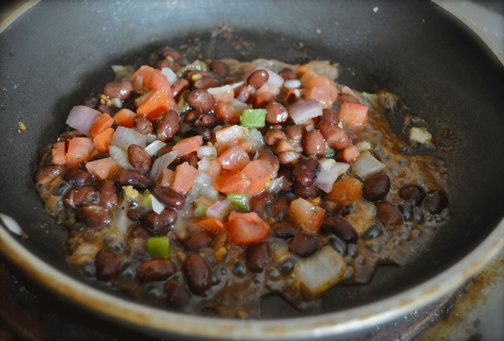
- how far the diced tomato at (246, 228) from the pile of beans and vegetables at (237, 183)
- 2 cm
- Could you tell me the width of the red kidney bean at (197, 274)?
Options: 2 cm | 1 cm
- 1 cm
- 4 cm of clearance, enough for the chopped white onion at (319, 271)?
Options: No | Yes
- Yes
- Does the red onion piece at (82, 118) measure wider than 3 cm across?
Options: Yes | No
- No
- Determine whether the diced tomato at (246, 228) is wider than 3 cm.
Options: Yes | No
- No
